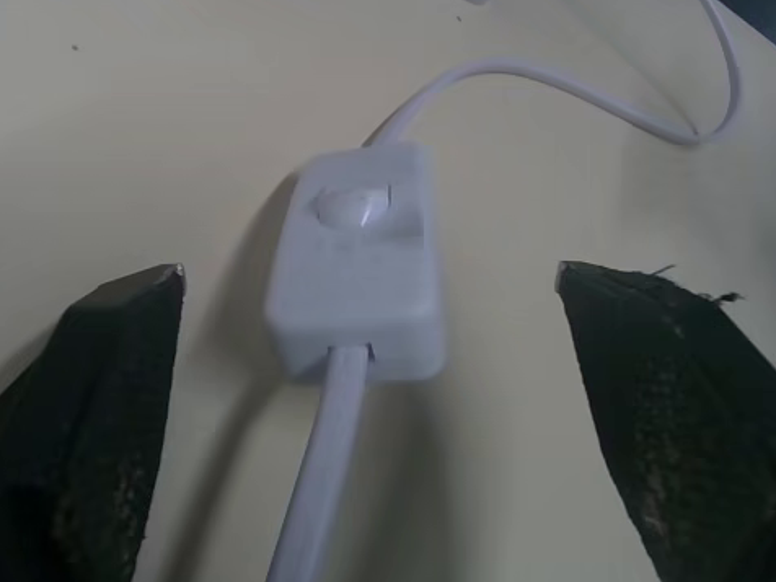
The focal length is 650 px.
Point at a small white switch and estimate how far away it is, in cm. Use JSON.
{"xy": [354, 207], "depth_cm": 11.2}
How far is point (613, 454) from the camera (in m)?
0.084
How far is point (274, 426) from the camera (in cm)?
10.6
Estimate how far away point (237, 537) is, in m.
0.092
